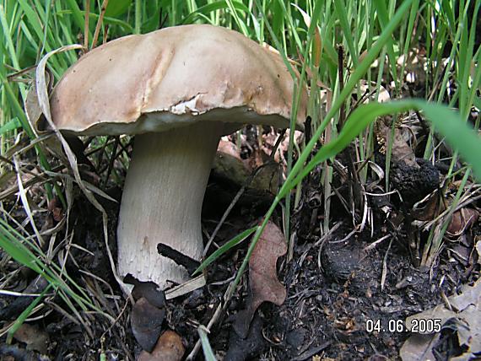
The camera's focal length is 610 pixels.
Which of these is closer to the viewer: the mushroom located at <170, 126> or the mushroom stem located at <164, 201>? Answer in a sentence. -> Comparing the mushroom located at <170, 126> and the mushroom stem located at <164, 201>, the smaller distance from the camera belongs to the mushroom.
Given the spot at <229, 169> and the blade of grass over mushroom located at <66, 145>, return the one farther from the camera. Answer in a sentence. -> Of the spot at <229, 169> and the blade of grass over mushroom located at <66, 145>, the one sitting further away is the spot at <229, 169>.
In this picture, how far from the camera is the brown fallen leaf located at <262, 277>? Answer in a sentence. -> The distance between the lens and the brown fallen leaf located at <262, 277> is 27.7 centimeters.
From this vantage point, how far off is the spot at <90, 262>? Answer in a sentence. -> Along the camera's viewing axis, the spot at <90, 262> is 31.1 centimeters out.
How far from the camera would you say the spot at <367, 204> is? Answer in a sentence. -> The distance from the camera to the spot at <367, 204> is 29.1 centimeters.
If you stretched a string from the mushroom located at <170, 126> straight to the blade of grass over mushroom located at <66, 145>, how long would it be? Answer in a sentence. -> The distance of the mushroom located at <170, 126> from the blade of grass over mushroom located at <66, 145> is about 4.8 centimeters.
Guess how far the spot at <422, 207> is from the lens. Answer in a sentence. -> Measured from the camera, the spot at <422, 207> is 28.9 centimeters away.
